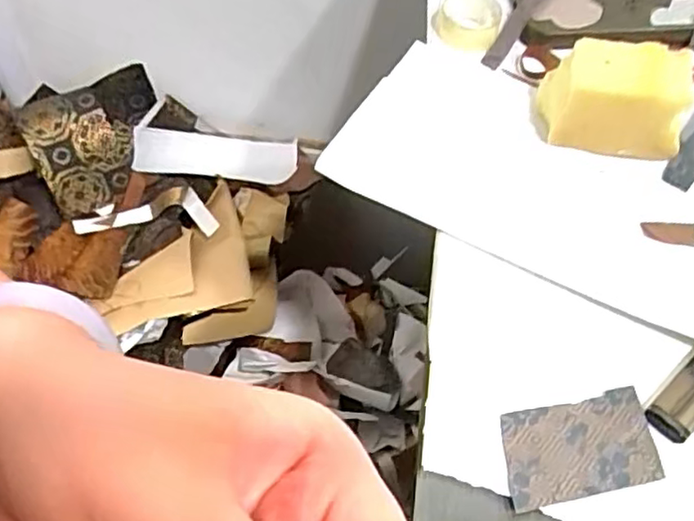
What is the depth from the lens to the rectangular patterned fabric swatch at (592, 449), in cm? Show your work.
Opposite edges: (506, 471), (651, 435)
True span across the view ~ 7.1 cm
Apparent span = sqrt((651 - 506)**2 + (471 - 435)**2) = 149 px
Focal length ~ 650 px
Depth = focal length * true span / apparent span = 650 * 7.1 / 149 = 31.0 cm
